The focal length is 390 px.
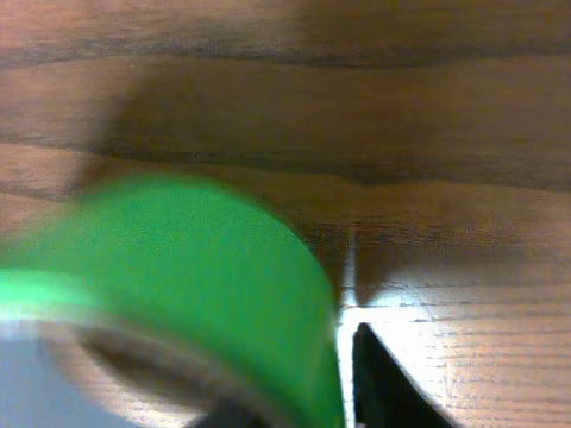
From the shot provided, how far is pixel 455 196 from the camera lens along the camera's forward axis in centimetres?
8.8

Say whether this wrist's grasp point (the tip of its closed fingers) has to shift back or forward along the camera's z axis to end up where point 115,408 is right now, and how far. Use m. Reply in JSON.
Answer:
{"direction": "forward", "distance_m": 0.033}

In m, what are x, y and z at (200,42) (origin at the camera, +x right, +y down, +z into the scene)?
(-0.019, -0.038, 0.087)

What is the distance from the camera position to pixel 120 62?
3.62 inches

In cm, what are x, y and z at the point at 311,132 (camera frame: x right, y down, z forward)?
(0.6, -1.9, 8.9)

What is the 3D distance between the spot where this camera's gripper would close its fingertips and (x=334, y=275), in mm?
20

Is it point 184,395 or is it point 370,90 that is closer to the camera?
point 370,90

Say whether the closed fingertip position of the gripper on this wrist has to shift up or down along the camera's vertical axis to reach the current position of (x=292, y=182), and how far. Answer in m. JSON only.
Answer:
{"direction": "up", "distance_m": 0.042}

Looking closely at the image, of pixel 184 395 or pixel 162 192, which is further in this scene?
pixel 184 395

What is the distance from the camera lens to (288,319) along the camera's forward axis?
0.262 ft

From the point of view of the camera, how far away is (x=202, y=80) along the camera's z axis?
0.294ft

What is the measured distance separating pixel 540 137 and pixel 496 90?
0.014 meters

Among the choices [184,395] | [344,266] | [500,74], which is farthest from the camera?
[184,395]

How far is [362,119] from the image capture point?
0.086 metres

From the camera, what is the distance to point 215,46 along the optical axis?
8.6 centimetres

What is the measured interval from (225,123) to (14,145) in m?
0.058

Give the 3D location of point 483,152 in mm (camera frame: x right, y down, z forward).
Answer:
(44, -14, 83)

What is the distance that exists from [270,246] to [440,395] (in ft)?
0.226

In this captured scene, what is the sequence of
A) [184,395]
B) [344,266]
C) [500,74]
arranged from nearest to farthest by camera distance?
1. [500,74]
2. [344,266]
3. [184,395]

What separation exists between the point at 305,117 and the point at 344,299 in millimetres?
49

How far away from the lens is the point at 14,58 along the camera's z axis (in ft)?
0.317

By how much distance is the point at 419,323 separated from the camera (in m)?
0.102

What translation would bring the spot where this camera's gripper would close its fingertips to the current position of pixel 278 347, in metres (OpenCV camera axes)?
(-0.009, -0.007, -0.015)

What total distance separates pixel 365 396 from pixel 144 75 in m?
0.083

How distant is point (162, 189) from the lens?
0.333 ft

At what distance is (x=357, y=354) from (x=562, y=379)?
67 mm
